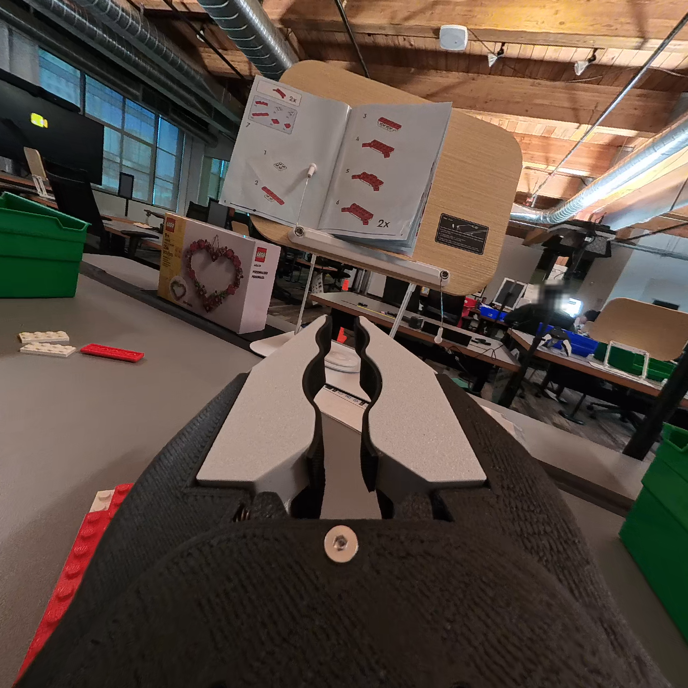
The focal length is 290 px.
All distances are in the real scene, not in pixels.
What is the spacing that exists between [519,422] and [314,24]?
4412 millimetres

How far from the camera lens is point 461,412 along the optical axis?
0.08m

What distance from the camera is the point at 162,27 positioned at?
4.41 metres

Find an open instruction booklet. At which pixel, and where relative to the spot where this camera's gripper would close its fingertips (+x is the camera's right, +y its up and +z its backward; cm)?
[335, 163], offset (-1.1, 21.8, -21.8)

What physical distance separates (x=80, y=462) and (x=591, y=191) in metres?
5.67

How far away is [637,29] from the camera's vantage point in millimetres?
2176

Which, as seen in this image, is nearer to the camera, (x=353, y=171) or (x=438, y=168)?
(x=353, y=171)

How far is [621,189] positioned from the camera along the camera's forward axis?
4.04 meters

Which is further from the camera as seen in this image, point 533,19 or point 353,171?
point 533,19

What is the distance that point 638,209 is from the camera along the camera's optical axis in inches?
151.95

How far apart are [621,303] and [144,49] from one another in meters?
6.22

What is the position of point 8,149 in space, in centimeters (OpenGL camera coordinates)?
(-465.6, 269.4, -400.0)

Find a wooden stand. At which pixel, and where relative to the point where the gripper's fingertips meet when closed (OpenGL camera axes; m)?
[476,163], offset (0.179, 0.229, -0.236)

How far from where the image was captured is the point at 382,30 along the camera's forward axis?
2834mm

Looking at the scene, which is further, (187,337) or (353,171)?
(187,337)

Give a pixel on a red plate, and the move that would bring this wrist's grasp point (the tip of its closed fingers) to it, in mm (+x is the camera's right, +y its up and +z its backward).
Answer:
(111,352), offset (-227, -22, -130)

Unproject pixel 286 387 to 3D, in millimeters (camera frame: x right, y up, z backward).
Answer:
(-18, -14, -90)

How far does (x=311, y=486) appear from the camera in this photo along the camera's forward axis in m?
0.20

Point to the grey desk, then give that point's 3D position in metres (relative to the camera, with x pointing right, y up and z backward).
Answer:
(111, 409), at (-0.176, -0.050, -0.219)

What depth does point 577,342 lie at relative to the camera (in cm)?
160.1

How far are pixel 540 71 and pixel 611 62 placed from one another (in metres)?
0.64
